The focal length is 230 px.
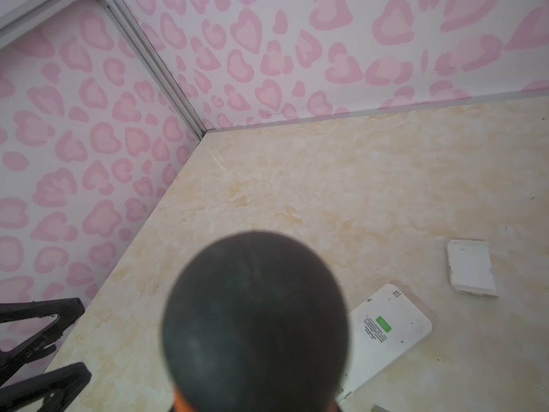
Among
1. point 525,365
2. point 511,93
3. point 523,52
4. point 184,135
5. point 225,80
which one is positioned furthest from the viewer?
point 184,135

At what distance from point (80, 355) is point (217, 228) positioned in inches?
13.31

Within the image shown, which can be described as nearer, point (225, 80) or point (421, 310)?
point (421, 310)

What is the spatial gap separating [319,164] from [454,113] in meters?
0.217

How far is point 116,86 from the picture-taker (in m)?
0.539

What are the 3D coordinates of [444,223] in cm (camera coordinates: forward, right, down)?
(31.1, 21.1, 2.0)

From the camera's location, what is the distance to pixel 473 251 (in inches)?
11.07

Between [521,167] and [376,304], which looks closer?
[376,304]

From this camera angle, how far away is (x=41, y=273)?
1.471 feet

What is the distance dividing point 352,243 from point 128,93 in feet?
2.062

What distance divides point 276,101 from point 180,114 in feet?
1.060

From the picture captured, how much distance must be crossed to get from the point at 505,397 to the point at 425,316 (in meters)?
0.072

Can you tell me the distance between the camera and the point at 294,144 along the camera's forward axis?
0.509 m

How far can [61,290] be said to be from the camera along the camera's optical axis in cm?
48.2

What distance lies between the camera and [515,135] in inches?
13.56

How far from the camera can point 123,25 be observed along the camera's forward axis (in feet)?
1.703

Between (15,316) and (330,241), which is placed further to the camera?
(330,241)

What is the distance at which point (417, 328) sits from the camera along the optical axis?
246 mm

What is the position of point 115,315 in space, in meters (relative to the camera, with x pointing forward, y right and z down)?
(0.421, -0.312, 0.200)

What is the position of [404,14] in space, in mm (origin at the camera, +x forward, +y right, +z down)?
(374, 196, -273)

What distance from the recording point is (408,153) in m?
0.389

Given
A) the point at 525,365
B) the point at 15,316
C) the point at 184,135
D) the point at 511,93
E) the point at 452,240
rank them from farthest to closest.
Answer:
the point at 184,135 > the point at 511,93 > the point at 452,240 > the point at 525,365 > the point at 15,316

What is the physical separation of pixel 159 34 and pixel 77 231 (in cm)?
48.8
